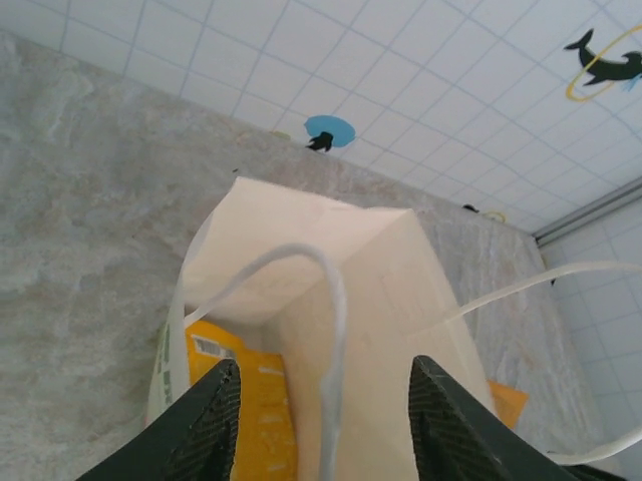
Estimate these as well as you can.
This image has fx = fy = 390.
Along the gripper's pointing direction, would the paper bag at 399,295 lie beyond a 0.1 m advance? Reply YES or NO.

YES

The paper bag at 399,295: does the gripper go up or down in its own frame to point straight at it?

down

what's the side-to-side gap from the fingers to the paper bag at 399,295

50 mm right

